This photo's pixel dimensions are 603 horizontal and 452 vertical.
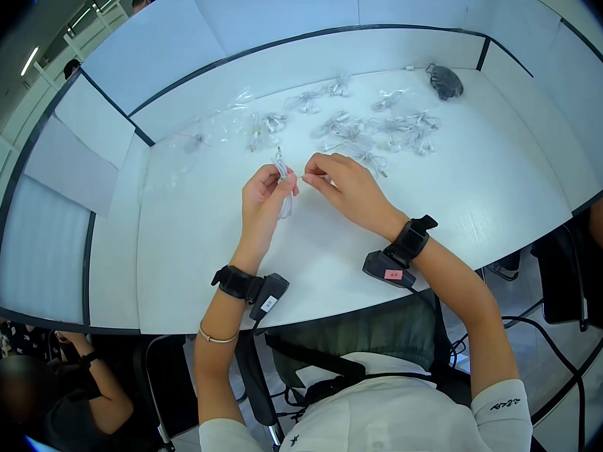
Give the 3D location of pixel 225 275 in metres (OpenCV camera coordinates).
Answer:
(-0.094, 0.061, 0.271)

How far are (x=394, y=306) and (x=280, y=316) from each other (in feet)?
0.782

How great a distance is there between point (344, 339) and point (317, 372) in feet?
0.272

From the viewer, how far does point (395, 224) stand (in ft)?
0.900

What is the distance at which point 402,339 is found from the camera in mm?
364

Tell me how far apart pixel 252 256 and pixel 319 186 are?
0.122 meters

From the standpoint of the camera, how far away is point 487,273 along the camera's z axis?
0.716 m

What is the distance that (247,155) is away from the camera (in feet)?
1.386

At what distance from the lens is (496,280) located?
0.689 m

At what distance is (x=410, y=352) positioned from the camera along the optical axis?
0.348m

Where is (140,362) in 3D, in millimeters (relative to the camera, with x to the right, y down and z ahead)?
(-424, 356, 418)

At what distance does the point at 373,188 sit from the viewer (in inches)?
11.05

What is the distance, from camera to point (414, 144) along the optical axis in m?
0.358

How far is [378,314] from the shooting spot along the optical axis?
418 mm

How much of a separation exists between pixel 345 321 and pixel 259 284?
0.683 feet

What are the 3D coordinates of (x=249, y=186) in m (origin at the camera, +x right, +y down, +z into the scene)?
(-0.065, -0.049, 0.283)

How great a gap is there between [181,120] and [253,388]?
61.7 cm
